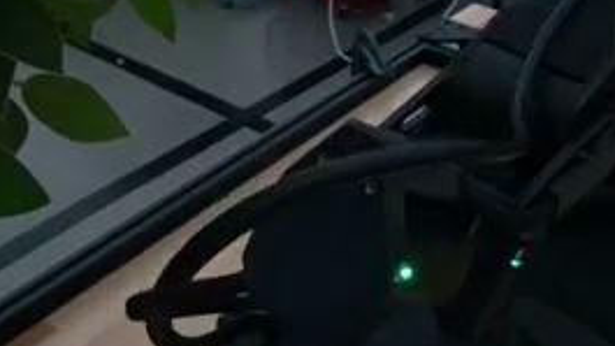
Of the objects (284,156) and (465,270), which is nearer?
(465,270)

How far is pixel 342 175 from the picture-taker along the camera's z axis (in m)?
0.255

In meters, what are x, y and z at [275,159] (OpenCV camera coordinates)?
(-0.027, -0.012, 0.686)

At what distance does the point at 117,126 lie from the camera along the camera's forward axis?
246mm

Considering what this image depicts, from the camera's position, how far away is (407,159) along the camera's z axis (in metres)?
0.258

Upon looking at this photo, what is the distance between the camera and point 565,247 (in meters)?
0.575

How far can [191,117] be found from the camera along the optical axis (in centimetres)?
240.0

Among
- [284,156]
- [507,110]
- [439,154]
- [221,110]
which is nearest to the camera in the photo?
[439,154]

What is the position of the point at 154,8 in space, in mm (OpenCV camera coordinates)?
(-38, -41, 199)

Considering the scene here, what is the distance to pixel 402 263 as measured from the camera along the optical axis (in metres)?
0.250

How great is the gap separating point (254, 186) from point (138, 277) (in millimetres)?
135

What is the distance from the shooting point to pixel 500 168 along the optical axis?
28.8 centimetres

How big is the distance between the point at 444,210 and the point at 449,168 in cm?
1.6

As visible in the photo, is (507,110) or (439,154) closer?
(439,154)

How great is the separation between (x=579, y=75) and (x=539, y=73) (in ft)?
0.052

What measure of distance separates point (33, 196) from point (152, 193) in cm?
195.6

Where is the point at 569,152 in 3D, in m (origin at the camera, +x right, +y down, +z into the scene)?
(0.103, -0.008, 0.286)

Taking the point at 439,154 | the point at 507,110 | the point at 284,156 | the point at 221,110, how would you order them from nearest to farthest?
1. the point at 439,154
2. the point at 507,110
3. the point at 284,156
4. the point at 221,110

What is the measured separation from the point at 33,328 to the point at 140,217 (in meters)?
0.115

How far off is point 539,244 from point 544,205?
1.020 ft

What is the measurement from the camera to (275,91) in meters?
2.583

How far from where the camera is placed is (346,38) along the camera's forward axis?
115.11 inches

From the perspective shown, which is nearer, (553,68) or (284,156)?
(553,68)
